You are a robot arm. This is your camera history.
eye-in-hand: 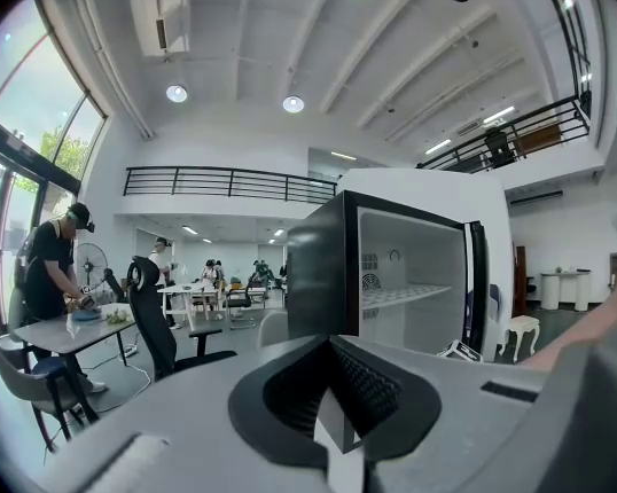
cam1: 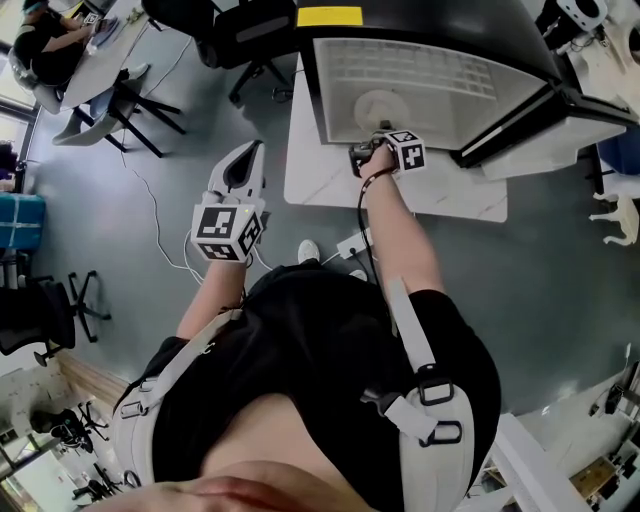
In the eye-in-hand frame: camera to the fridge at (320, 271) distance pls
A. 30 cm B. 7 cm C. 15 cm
A. 30 cm
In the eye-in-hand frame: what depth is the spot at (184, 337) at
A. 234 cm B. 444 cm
A. 234 cm
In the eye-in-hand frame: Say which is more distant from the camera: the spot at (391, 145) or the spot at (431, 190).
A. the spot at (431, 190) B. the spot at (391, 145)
B. the spot at (391, 145)
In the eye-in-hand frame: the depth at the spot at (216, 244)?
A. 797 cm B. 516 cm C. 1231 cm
B. 516 cm
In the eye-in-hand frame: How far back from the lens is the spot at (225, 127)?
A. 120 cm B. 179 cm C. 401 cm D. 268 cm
C. 401 cm
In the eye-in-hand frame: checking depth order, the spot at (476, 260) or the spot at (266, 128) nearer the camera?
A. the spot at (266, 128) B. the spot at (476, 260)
B. the spot at (476, 260)
